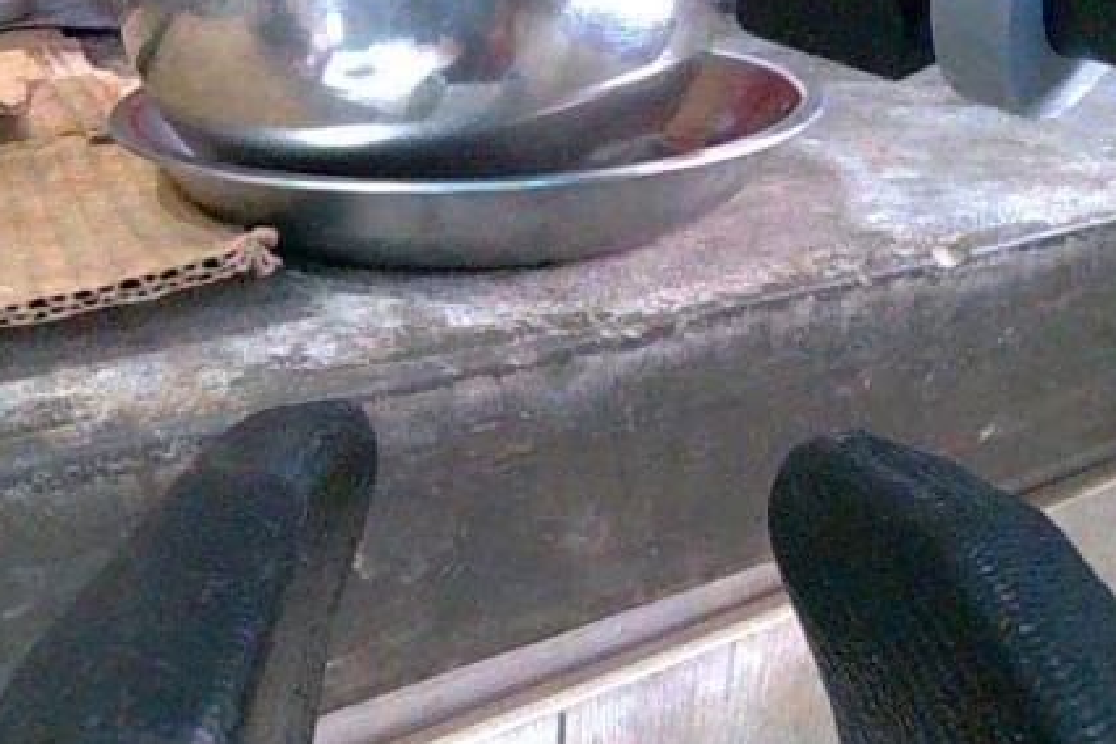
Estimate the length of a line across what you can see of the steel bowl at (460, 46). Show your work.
Actual size ≈ 12.8 cm
Edges: (129, 56), (708, 40)
Apparent size = √((708 - 129)² + (56 - 40)²) = 579 px
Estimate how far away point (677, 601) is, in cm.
25.3
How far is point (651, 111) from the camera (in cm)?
23.4
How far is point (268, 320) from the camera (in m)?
0.214
